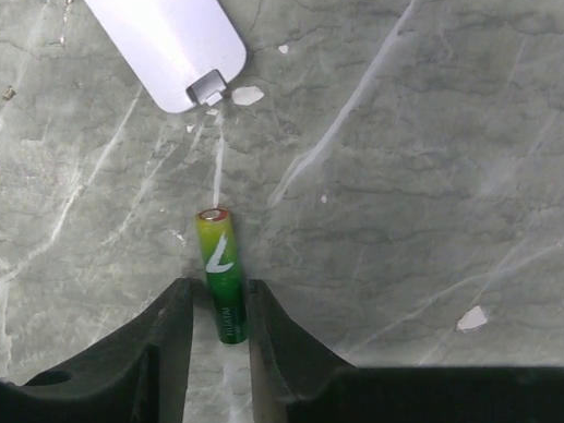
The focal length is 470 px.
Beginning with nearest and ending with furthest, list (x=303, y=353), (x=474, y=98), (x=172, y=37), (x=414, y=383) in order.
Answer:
(x=414, y=383) < (x=303, y=353) < (x=172, y=37) < (x=474, y=98)

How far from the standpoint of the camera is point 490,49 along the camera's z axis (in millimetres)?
134

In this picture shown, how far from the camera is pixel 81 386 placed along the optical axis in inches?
2.41

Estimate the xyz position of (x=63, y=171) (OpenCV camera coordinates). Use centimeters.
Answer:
(-6.3, -1.2, 13.2)

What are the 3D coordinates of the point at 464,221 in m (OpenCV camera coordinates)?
(0.056, 0.003, 0.152)

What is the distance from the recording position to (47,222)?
137 millimetres

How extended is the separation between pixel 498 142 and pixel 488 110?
10 mm

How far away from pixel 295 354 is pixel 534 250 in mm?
108

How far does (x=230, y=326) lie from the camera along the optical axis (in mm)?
151

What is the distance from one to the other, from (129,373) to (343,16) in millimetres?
102

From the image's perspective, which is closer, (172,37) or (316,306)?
(172,37)

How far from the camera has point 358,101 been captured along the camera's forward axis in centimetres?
13.5

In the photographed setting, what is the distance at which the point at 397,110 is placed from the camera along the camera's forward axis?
13.7 cm

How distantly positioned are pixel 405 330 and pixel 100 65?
127 mm

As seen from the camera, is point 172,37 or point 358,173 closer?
point 172,37

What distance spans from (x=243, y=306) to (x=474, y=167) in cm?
8.2

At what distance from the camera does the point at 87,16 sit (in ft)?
0.390

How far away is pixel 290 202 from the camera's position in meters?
0.143

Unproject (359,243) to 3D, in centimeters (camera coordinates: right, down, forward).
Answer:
(2.4, 1.0, 15.0)

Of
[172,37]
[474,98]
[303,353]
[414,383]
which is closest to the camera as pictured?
[414,383]

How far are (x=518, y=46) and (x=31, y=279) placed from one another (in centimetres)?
15.8

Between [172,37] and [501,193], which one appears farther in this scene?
[501,193]

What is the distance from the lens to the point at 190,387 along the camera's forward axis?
0.164 metres
